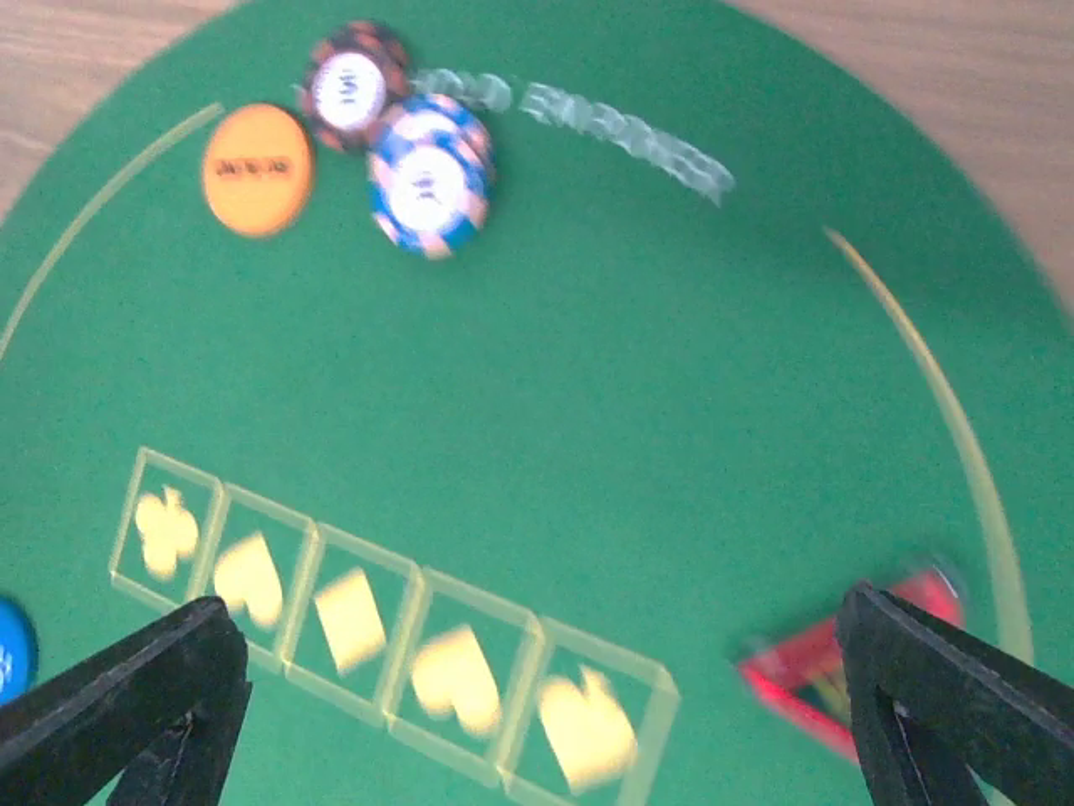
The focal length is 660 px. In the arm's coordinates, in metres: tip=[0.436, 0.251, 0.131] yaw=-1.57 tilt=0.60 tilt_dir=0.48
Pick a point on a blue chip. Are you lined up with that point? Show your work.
Blue chip: pixel (17, 633)
Spot straight below the gripper: (653, 533)
Gap right in the picture ≈ -0.270 m
Gap up in the picture ≈ -0.051 m
Picture right, in the arm's axes = (cos(yaw), sin(yaw)) = (cos(-1.57), sin(-1.57)) = (0.001, -1.000)
Picture up, in the arm's axes = (-sin(yaw), cos(yaw)) = (1.000, 0.001)
Move = gap right × picture right + gap up × picture up = -0.270 × (0.001, -1.000) + (-0.051) × (1.000, 0.001) = (-0.051, 0.270) m
Goal = tip + move = (0.436, 0.251) + (-0.051, 0.270) = (0.385, 0.521) m
Distance to move = √((-0.051)² + 0.270²) = 0.275 m
Lined up (within 0.02 m)? 0.275 ≥ 0.02, so no
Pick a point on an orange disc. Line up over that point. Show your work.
Orange disc: pixel (259, 155)
Spot straight below the gripper: (653, 533)
Gap right in the picture ≈ -0.146 m
Gap up in the picture ≈ 0.140 m
Picture right, in the arm's axes = (cos(yaw), sin(yaw)) = (cos(-1.57), sin(-1.57)) = (0.001, -1.000)
Picture up, in the arm's axes = (-sin(yaw), cos(yaw)) = (1.000, 0.001)
Move = gap right × picture right + gap up × picture up = -0.146 × (0.001, -1.000) + 0.140 × (1.000, 0.001) = (0.140, 0.146) m
Goal = tip + move = (0.436, 0.251) + (0.140, 0.146) = (0.576, 0.397) m
Distance to move = √(0.140² + 0.146²) = 0.202 m
Lined up already (within 0.02 m)? 0.202 ≥ 0.02, so no
